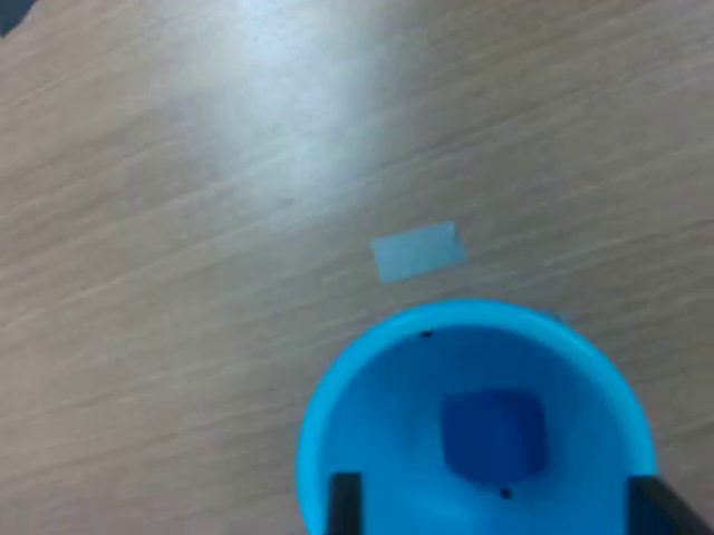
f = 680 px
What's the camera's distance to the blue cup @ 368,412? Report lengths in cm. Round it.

approximately 25cm

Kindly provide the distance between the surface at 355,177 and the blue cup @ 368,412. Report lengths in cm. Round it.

approximately 9cm

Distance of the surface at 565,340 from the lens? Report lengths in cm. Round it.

approximately 19cm

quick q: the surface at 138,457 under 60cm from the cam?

yes

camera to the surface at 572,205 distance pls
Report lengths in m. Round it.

approximately 0.25m

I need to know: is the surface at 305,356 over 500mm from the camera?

no

